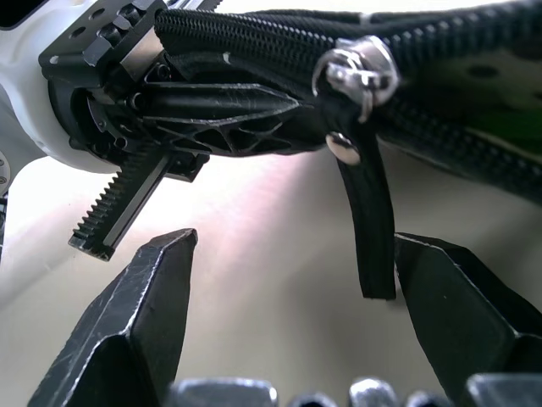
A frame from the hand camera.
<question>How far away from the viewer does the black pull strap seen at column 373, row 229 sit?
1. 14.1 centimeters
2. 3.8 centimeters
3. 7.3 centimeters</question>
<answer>3. 7.3 centimeters</answer>
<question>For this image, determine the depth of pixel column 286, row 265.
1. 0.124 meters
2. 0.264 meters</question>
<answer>1. 0.124 meters</answer>
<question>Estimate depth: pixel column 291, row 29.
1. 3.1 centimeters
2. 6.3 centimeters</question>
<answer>2. 6.3 centimeters</answer>
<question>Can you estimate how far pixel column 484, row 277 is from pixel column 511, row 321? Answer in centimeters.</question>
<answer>1.1 centimeters.</answer>
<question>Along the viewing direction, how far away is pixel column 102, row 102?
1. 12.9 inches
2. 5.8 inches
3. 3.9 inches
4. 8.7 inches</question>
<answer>3. 3.9 inches</answer>
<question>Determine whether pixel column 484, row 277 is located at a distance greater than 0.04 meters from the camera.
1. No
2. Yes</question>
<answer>2. Yes</answer>
